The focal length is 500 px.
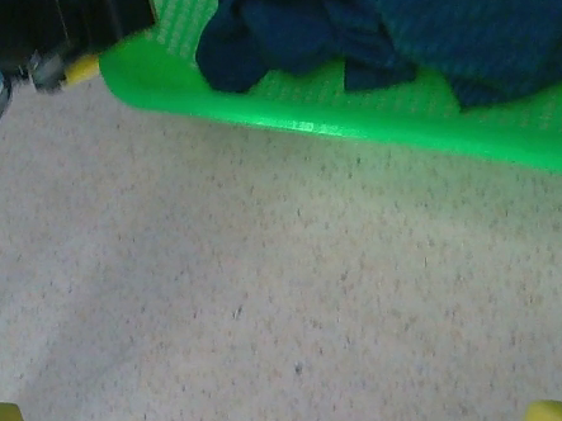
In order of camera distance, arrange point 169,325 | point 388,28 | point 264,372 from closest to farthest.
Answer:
point 388,28
point 264,372
point 169,325

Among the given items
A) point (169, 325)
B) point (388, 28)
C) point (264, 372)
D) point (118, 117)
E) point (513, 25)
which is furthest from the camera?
point (118, 117)

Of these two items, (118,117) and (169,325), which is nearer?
(169,325)

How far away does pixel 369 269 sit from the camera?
33.9 cm

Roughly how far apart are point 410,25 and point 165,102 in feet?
0.52

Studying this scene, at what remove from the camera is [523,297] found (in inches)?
11.65

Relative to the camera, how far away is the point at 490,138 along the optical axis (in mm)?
229

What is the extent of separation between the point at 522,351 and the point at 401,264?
0.09m

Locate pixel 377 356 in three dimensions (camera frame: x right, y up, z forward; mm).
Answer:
(63, -96, 322)

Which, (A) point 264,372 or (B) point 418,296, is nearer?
(B) point 418,296

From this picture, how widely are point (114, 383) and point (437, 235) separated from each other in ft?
0.94

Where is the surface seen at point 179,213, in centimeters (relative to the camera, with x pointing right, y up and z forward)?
(-8.6, -0.3, 42.1)

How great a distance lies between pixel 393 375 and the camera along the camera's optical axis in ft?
1.03

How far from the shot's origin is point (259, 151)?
1.316ft

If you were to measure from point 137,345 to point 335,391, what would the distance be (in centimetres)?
17.6

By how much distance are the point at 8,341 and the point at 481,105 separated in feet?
1.54

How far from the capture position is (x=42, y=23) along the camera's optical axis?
0.31m

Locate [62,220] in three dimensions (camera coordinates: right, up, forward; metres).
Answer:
(-0.215, -0.009, 0.481)

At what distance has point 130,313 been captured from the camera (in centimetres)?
41.8

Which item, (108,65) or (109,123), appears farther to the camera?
(109,123)

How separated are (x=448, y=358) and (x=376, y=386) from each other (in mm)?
49

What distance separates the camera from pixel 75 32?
1.003ft

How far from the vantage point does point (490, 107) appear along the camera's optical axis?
32.5cm
